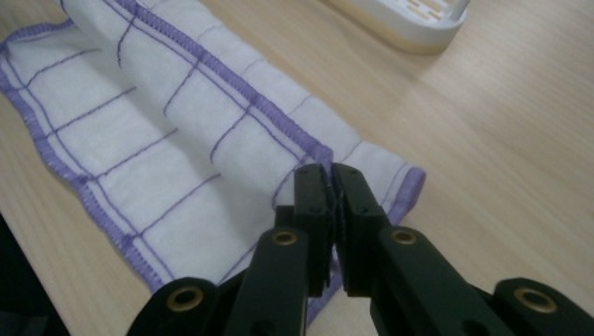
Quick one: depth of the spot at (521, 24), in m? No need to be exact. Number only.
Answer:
0.28
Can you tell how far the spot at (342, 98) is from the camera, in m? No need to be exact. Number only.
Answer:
0.21
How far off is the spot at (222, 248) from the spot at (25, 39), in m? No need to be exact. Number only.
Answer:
0.20
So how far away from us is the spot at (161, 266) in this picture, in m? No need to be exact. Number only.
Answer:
0.14
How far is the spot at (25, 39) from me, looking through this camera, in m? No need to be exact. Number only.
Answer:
0.21
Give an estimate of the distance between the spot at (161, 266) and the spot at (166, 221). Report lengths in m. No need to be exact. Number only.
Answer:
0.02
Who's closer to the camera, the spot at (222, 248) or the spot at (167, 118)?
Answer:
spot at (222, 248)
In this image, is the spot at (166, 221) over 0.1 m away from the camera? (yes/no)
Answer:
yes
